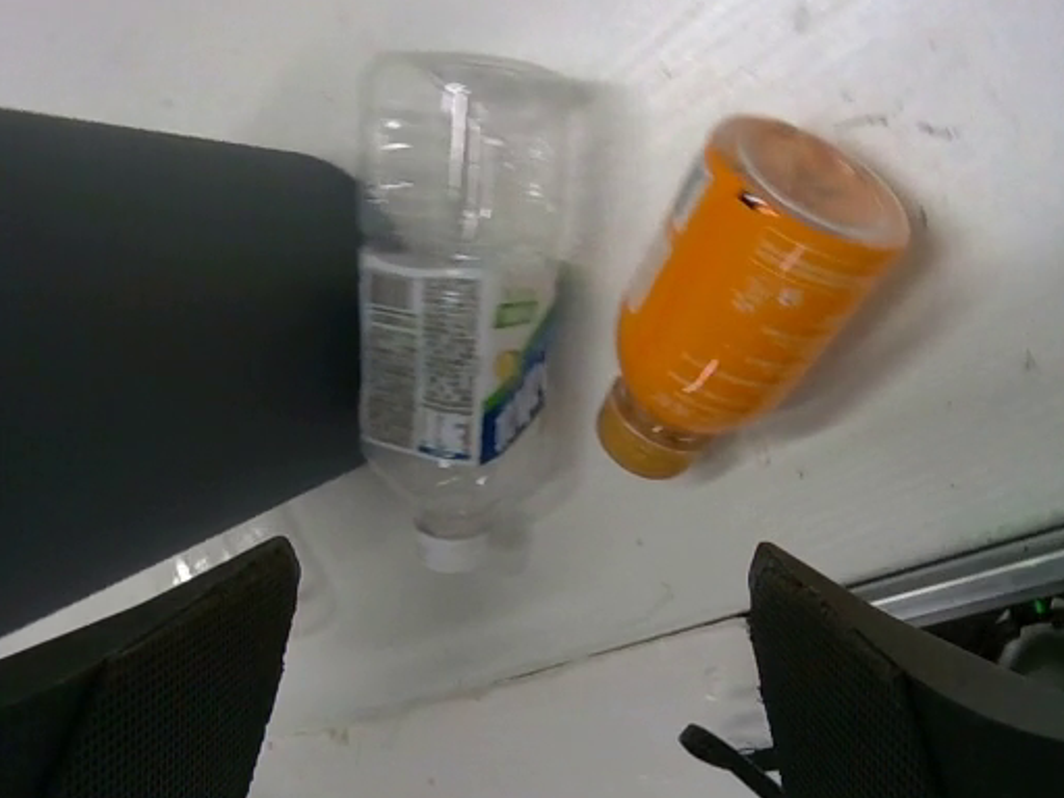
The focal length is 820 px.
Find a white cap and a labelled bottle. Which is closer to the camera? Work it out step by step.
White cap: pixel (441, 553), depth ≈ 34.0 cm
Labelled bottle: pixel (778, 235), depth ≈ 20.6 cm
Depths: 20.6 < 34.0
Closer to the camera: labelled bottle
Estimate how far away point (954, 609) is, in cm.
28.0
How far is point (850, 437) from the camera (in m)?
0.285
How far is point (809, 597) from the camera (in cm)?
11.4
